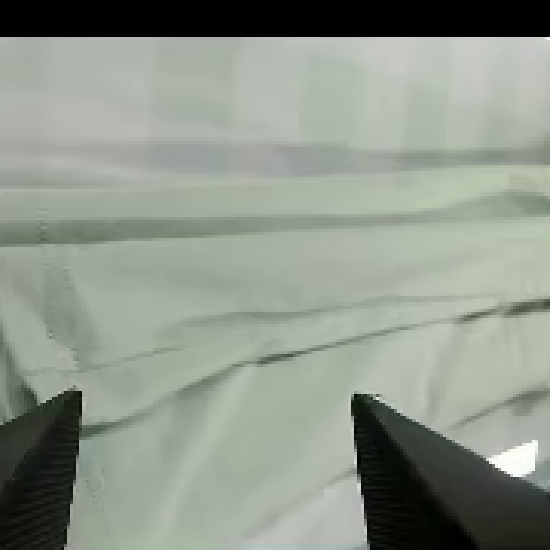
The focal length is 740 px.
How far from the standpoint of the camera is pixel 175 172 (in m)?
0.260

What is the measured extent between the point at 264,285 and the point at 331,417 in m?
0.081

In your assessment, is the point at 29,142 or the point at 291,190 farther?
the point at 291,190

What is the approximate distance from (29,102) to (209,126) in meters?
0.073

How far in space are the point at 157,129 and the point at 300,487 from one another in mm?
172

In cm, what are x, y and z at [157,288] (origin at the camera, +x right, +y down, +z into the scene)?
(-4.2, 0.5, 25.8)

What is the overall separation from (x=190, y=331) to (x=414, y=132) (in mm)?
166

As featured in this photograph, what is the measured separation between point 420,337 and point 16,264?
23.6 cm

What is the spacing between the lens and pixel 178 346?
26.7 centimetres

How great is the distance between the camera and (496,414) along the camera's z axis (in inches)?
18.42

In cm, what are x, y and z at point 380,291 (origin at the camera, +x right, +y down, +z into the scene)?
(5.1, 0.8, 36.0)

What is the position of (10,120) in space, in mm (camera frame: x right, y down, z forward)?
(-78, -46, 213)

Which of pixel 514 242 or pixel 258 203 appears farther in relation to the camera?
pixel 514 242

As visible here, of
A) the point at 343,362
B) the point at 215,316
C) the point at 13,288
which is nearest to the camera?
the point at 13,288

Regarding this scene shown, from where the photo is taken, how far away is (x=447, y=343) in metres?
0.413

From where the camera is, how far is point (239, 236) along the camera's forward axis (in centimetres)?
28.6

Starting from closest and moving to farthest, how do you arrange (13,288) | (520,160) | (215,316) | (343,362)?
(13,288) → (215,316) → (343,362) → (520,160)

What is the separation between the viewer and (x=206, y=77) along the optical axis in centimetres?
26.7

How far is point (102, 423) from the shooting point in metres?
0.244

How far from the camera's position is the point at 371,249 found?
35.1 centimetres

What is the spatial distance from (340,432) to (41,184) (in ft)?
0.628

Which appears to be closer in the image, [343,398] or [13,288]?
[13,288]

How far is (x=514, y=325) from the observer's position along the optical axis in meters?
0.472
